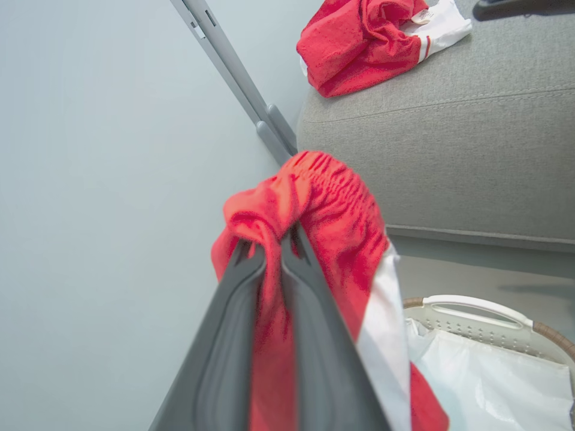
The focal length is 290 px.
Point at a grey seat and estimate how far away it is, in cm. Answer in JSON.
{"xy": [479, 138], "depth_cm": 32.5}
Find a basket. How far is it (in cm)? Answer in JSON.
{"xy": [479, 305], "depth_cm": 32.9}
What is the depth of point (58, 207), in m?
0.419
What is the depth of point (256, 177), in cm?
74.5
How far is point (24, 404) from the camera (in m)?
0.393
